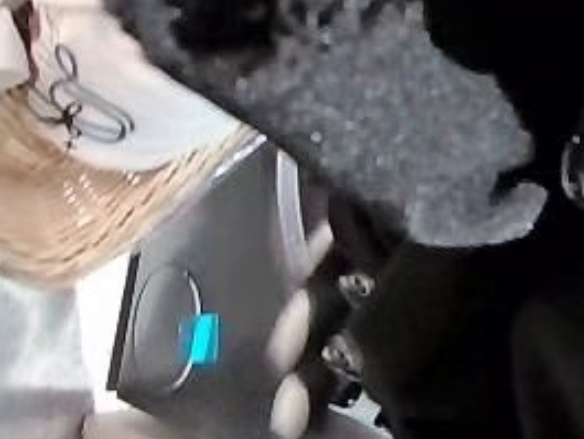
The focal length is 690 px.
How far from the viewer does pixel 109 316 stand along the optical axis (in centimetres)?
76.4

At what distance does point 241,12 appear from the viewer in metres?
0.07

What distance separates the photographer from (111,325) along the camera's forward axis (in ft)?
2.52

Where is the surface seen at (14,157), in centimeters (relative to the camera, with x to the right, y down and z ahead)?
(-15.4, -3.7, 41.6)

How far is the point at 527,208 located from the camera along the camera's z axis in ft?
0.28

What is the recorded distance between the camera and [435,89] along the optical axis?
0.08 m

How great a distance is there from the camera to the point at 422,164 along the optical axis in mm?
82

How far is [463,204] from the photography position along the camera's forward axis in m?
0.09

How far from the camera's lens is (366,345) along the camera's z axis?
0.11 meters

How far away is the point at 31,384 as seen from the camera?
0.73 meters

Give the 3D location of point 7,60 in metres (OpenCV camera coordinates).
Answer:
(-0.140, -0.081, 0.365)

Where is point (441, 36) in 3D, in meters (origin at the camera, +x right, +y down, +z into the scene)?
(0.017, -0.021, 0.074)

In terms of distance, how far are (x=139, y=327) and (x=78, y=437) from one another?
12.7 centimetres

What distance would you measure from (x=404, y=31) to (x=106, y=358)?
74.0 cm
